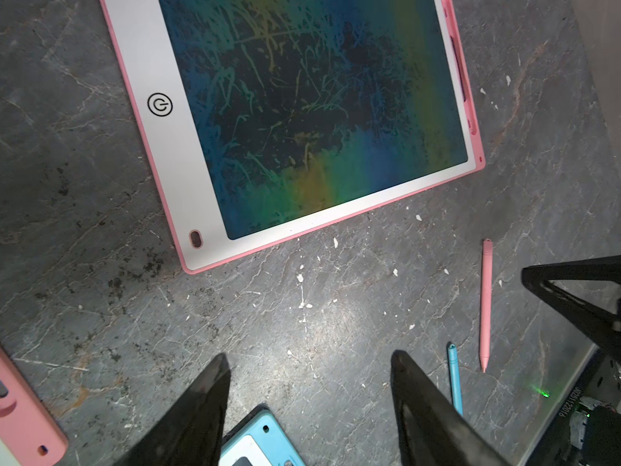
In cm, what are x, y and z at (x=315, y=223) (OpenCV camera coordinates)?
(0.4, -0.7, 18.7)

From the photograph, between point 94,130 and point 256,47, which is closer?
point 94,130

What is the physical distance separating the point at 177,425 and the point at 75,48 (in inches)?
7.08

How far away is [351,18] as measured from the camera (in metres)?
0.199

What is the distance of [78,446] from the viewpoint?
0.138 m

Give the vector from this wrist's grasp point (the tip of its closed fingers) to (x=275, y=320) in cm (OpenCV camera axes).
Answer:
(-2.4, 0.8, 8.2)

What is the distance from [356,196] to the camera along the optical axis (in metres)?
0.200

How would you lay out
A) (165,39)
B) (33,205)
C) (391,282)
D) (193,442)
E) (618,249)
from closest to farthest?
(193,442) < (33,205) < (165,39) < (391,282) < (618,249)

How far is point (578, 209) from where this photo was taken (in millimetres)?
328

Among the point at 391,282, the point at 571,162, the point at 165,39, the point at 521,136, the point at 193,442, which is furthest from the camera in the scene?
the point at 571,162

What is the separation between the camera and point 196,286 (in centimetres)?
16.0

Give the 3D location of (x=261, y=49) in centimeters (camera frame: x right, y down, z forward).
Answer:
(-3.3, -11.6, 17.2)

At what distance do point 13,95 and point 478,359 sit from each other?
1.246ft

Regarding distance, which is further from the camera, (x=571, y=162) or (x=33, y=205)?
(x=571, y=162)

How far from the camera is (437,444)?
67 mm

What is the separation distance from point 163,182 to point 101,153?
33mm

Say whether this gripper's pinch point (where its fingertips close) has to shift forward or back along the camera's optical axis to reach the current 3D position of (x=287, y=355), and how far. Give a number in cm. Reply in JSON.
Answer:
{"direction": "forward", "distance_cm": 8.5}

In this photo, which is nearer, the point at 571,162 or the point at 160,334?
the point at 160,334

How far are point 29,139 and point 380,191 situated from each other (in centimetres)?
21.4

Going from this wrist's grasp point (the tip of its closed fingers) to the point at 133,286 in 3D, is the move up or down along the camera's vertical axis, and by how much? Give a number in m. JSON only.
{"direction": "up", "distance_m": 0.020}

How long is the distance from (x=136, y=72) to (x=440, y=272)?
26.3cm

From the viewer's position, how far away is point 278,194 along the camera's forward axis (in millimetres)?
177

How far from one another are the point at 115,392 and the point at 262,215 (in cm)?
12.2

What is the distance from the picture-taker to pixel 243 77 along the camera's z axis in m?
0.168

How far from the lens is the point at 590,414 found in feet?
0.959

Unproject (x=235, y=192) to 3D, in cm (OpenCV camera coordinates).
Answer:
(-4.8, -2.5, 16.6)

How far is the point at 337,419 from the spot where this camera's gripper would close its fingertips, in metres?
0.130
